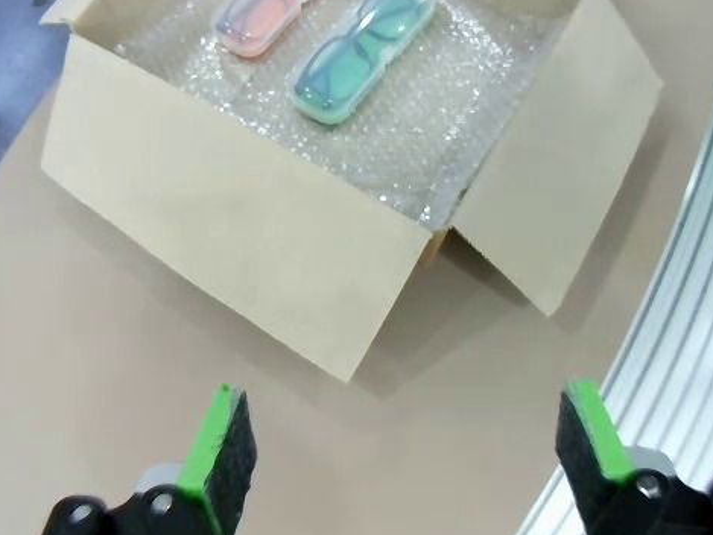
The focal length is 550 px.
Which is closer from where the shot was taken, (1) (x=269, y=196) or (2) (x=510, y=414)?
(1) (x=269, y=196)

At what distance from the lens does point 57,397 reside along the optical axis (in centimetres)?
43.2

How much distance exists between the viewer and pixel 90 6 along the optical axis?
0.40 metres

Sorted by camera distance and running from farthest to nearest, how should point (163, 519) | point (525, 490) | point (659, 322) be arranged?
point (659, 322), point (525, 490), point (163, 519)

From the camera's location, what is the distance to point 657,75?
420mm

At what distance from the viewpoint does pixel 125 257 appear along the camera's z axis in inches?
17.86

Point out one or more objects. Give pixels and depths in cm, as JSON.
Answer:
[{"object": "green case", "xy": [364, 50], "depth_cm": 44.6}, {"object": "box", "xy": [231, 222], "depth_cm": 38.4}]

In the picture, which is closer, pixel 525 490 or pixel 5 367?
pixel 525 490

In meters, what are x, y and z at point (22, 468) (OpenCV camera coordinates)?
(-0.308, 0.187, 0.419)

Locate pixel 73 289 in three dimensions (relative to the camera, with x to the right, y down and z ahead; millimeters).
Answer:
(-253, 21, 450)

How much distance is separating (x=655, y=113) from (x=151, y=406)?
52.5 cm

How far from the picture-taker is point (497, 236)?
346 millimetres

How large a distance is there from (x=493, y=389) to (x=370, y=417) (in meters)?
0.10

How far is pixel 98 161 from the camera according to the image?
1.356 ft

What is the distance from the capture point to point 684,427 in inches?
21.18

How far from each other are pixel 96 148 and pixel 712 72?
595mm

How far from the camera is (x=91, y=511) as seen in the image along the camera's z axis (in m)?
0.09

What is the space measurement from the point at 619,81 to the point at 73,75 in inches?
17.70
